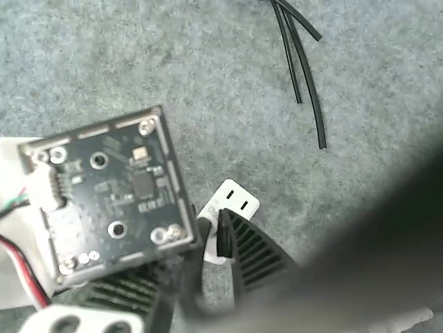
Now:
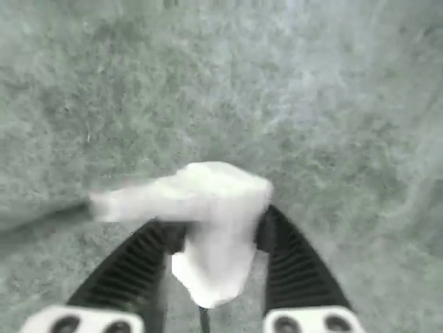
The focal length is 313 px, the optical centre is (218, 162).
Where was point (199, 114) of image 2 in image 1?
[190, 157]
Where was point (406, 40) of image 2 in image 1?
[293, 133]
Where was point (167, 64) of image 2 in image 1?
[177, 132]
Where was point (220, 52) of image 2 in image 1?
[205, 129]
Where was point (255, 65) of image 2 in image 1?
[221, 136]
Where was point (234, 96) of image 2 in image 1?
[210, 150]
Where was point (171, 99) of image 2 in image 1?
[177, 148]
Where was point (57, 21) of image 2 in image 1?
[126, 106]
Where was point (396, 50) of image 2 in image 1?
[289, 137]
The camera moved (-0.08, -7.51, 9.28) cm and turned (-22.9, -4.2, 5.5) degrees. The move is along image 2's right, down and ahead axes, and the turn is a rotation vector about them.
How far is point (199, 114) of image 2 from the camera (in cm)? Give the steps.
Match in image 1: (190, 157)
Lens distortion: small
Without the rotation = (190, 157) rotated by (22.9, 4.2, -5.5) degrees = (205, 26)
Shift in y = 26 − 114 = -88 px
Pixels from centre = 26 − 162 = -136 px
Depth = (focal length × move down − pixels from centre × move ahead) ÷ shift = (313 × (-7.51) − (-136) × 9.28) ÷ (-88) = (-2350.63 − (-1262.08)) ÷ (-88) = -1088.55 ÷ (-88) = 12.4 cm
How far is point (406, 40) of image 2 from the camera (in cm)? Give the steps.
Match in image 1: (293, 133)
Lens distortion: small
Without the rotation = (293, 133) rotated by (22.9, 4.2, -5.5) degrees = (320, -18)
Shift in x = 320 − 406 = -86 px
Pixels from centre = 320 − 218 = 102 px
Depth = (focal length × move right − pixels from centre × move ahead) ÷ shift = (313 × (-0.08) − 102 × 9.28) ÷ (-86) = (-25.04 − 946.56) ÷ (-86) = -971.6 ÷ (-86) = 11.3 cm
